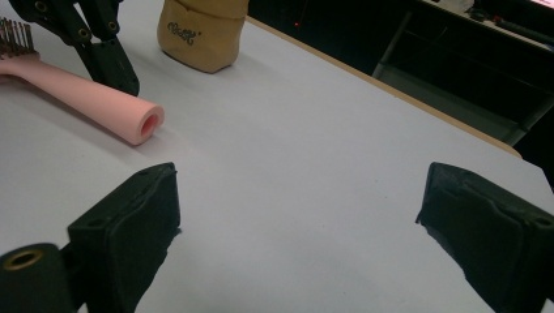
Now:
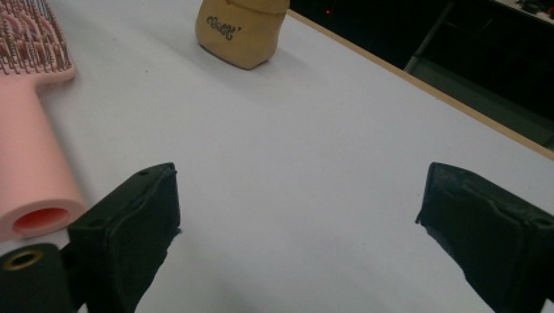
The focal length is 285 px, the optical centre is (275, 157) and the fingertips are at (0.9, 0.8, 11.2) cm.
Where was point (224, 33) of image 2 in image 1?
[185, 38]
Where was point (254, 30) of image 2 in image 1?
[214, 35]
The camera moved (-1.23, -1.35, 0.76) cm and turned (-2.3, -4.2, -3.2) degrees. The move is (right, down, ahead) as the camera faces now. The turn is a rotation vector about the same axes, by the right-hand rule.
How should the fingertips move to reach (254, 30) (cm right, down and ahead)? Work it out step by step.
Match in image 1: (214, 35)
Lens distortion: small
Corrected for the turn = (214, 35) rotated by (2.3, 4.2, 3.2) degrees = (242, 20)
Disparity in x = 242 - 254 = -12 px
Pixels from centre = 242 - 275 = -33 px
Depth = (focal length · move right - pixels from centre · move ahead) / disparity = (285 · (-1.23) - (-33) · 0.76) / (-12) = (-350.55 - (-25.08)) / (-12) = -325.47 / (-12) = 27.1 cm
Right of the camera = (x - centre x) · depth / focal length = (254 - 275) · 27.1 / 285 = -2.0 cm
Down from the camera = (y - centre y) · depth / focal length = (30 - 157) · 27.1 / 285 = -12.1 cm
Offset = (right, down, depth) - fingertips = (-2.0, -12.1, 27.1) - (0.9, 0.8, 11.2) = (-2.9, -12.9, 15.9) cm
Would closing now pinch that exact spot? no
